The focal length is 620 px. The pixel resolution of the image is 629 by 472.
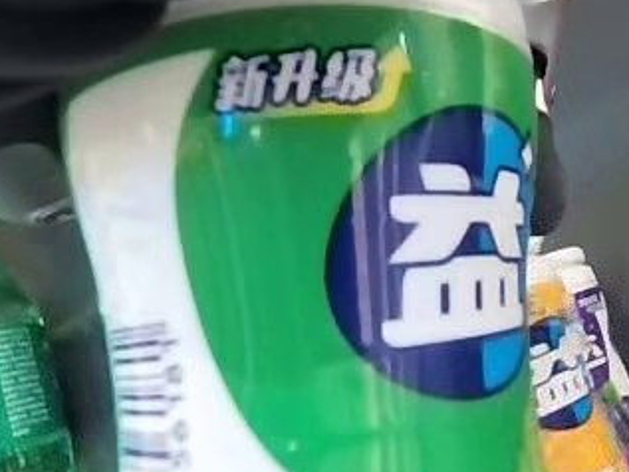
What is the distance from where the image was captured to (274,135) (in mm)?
60

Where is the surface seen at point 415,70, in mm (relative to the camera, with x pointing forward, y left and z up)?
(59, -10, 16)

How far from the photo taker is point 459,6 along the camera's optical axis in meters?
0.06

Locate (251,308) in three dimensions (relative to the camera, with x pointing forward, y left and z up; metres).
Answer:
(0.061, 0.006, -0.007)

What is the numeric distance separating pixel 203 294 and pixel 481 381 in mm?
29

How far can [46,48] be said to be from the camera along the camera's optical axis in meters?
0.06

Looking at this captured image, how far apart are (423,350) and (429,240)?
0.41 inches

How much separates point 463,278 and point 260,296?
2.0 centimetres

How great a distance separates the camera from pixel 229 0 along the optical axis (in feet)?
0.20

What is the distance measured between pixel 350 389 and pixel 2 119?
0.156 ft

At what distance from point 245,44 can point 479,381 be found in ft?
0.13

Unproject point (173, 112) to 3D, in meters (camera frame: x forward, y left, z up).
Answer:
(0.062, 0.013, 0.012)

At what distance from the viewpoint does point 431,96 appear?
59 mm

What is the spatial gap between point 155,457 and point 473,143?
44mm

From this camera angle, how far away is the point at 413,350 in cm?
6.1

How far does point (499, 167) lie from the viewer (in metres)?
0.06

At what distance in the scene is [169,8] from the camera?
6.2 centimetres

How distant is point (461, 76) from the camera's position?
2.37 inches
